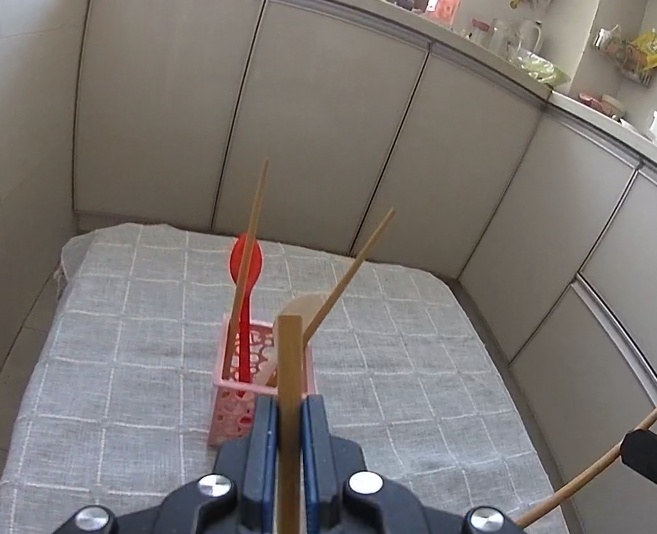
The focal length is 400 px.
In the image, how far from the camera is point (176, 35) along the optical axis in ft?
2.189

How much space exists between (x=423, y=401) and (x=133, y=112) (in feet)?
2.605

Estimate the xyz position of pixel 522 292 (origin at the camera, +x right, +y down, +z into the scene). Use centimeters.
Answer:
(49.9, 5.4, 92.1)

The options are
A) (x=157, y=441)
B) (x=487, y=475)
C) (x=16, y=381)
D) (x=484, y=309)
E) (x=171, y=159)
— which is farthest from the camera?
(x=484, y=309)

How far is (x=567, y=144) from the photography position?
0.816 meters

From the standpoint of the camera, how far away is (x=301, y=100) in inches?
31.52

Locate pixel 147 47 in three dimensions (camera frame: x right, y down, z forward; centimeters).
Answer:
(-36.0, -47.2, 66.6)

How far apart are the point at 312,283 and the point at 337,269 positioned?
55 mm

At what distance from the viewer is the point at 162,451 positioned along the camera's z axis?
266 mm

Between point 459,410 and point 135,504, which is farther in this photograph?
point 459,410

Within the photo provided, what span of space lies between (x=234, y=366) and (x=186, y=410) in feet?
0.227

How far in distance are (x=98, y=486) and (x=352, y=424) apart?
0.238 m

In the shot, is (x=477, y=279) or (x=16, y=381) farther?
(x=477, y=279)

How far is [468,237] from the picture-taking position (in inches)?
42.89

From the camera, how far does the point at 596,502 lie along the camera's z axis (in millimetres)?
559

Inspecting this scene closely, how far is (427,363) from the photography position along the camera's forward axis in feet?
1.540

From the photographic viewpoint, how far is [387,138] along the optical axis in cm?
88.3
